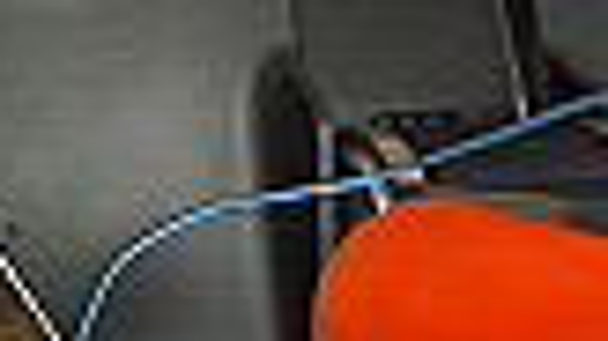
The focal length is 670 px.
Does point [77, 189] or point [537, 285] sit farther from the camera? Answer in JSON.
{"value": "point [77, 189]"}
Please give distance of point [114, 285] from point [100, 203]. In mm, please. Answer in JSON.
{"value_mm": 48}
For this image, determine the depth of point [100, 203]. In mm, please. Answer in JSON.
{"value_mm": 390}
